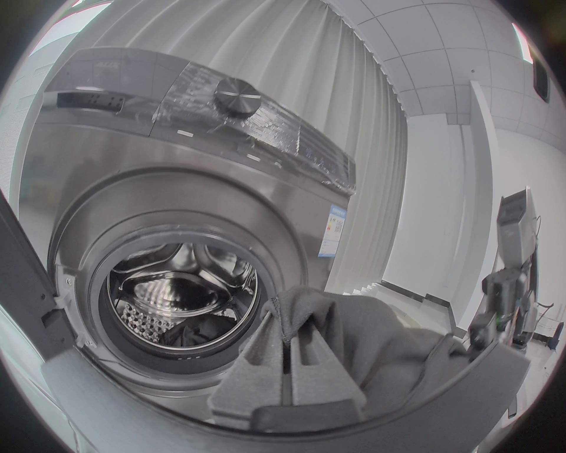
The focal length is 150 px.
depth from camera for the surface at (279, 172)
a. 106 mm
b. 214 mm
b
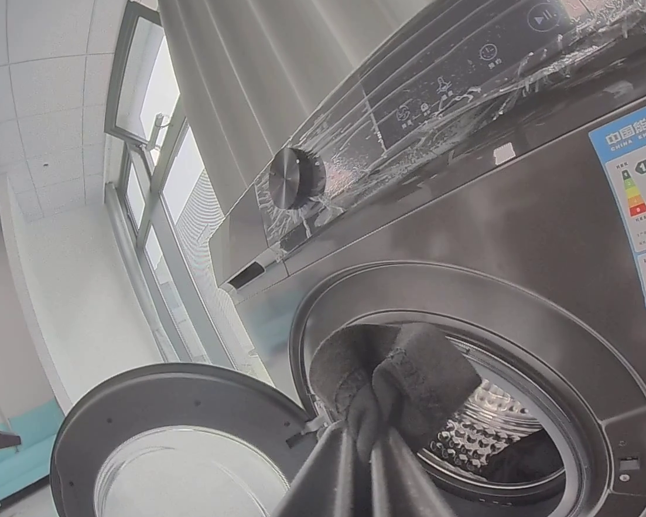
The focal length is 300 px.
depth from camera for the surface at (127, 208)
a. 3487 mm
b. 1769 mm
a
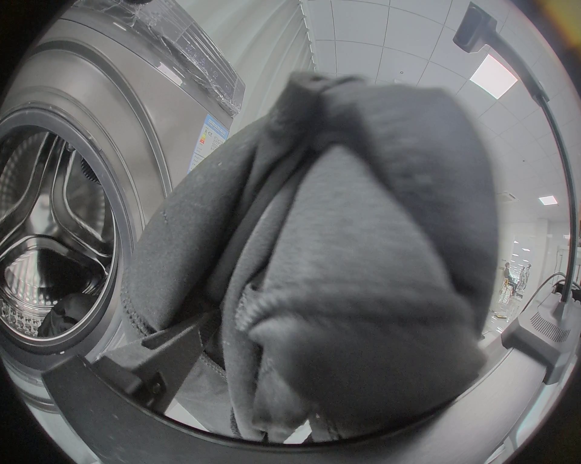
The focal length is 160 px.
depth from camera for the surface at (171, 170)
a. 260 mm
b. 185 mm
b
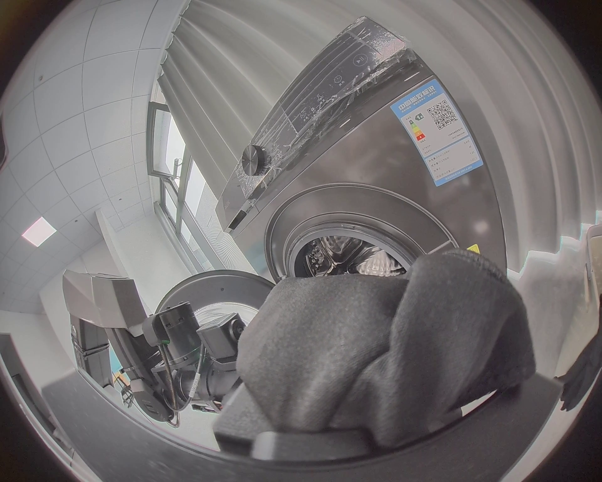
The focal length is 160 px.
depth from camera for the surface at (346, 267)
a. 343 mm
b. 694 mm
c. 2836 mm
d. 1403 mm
b
